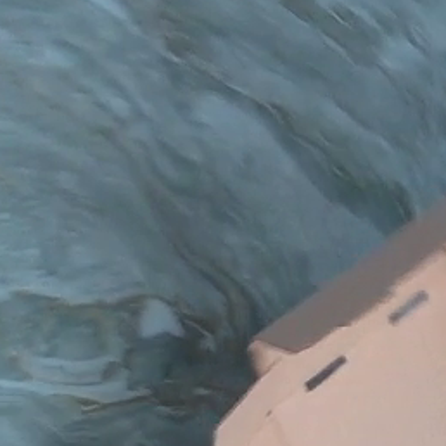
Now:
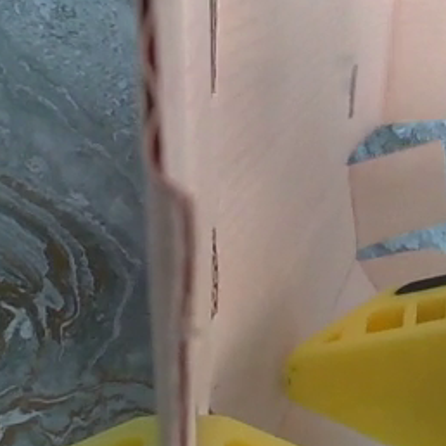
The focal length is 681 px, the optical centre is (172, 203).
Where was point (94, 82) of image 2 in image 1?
[262, 204]
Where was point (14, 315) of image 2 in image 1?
[206, 336]
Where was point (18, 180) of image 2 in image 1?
[215, 261]
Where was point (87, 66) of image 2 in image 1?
[259, 194]
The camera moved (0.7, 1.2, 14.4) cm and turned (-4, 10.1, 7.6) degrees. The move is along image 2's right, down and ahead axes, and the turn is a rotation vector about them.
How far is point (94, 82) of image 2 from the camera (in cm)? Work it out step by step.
In image 1: (262, 204)
Lens distortion: small
Corrected for the turn = (262, 204) rotated by (4, -10.1, -7.6) degrees = (138, 153)
Disparity in y = 153 - 82 = 71 px
Pixels from centre = 153 - 203 = -50 px
Depth = (focal length * move down - pixels from centre * move ahead) / disparity = (681 * 1.2 - (-50) * 14.4) / 71 = (817.2 - (-720)) / 71 = 1537.2 / 71 = 21.7 cm
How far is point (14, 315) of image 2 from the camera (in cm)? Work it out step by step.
In image 1: (206, 336)
Lens distortion: small
Corrected for the turn = (206, 336) rotated by (4, -10.1, -7.6) degrees = (100, 290)
Disparity in x = 100 - 14 = 86 px
Pixels from centre = 100 - 172 = -72 px
Depth = (focal length * move right - pixels from centre * move ahead) / disparity = (681 * 0.7 - (-72) * 14.4) / 86 = (476.7 - (-1036.8)) / 86 = 1513.5 / 86 = 17.6 cm
